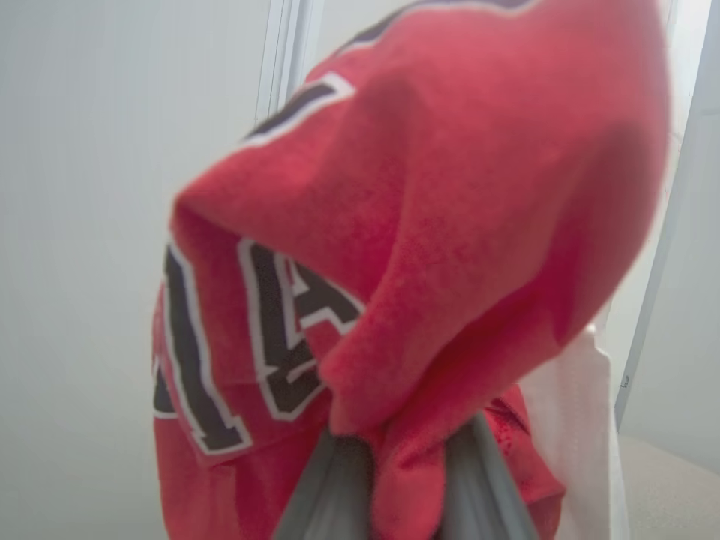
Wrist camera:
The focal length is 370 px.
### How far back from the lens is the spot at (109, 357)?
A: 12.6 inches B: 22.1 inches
B

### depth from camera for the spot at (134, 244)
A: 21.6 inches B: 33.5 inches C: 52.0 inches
A

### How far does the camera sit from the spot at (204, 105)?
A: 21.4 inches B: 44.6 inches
A

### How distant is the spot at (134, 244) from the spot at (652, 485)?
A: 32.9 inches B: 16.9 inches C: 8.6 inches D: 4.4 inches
A

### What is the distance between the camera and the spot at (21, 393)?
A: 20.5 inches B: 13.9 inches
A

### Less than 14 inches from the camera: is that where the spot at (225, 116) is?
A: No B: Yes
A

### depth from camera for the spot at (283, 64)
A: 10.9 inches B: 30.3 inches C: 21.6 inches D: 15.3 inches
C

